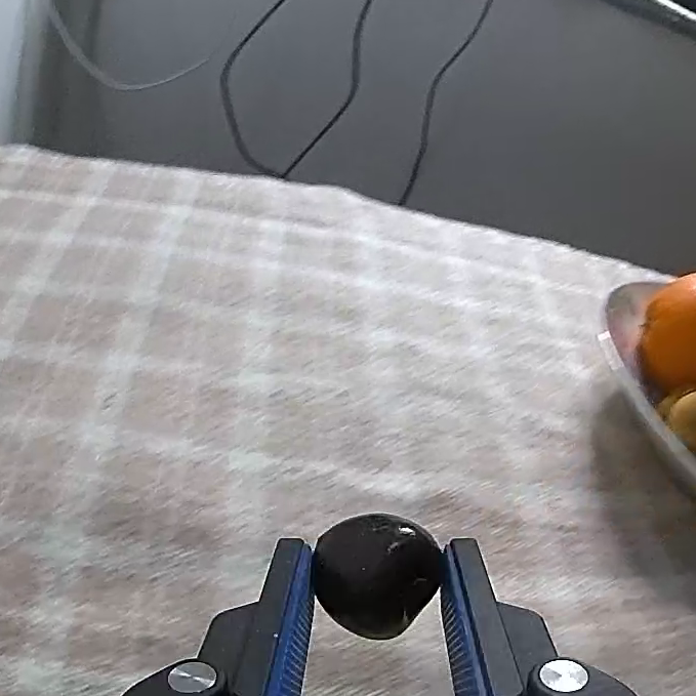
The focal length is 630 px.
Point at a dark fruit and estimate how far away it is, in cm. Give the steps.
Location: (376, 577)
Opposite edges: (333, 619), (414, 522)
Size in pixels = √((414 − 333)² + (619 − 522)²) = 126 px
True size ≈ 2.4 cm
Depth = focal length × true size ÷ size in pixels = 630 × 2.4 ÷ 126 = 12.0 cm
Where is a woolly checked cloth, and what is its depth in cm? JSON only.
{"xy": [83, 351], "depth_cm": 20.8}
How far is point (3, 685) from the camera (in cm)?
11.8
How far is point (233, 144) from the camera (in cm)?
56.8
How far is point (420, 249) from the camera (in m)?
0.328
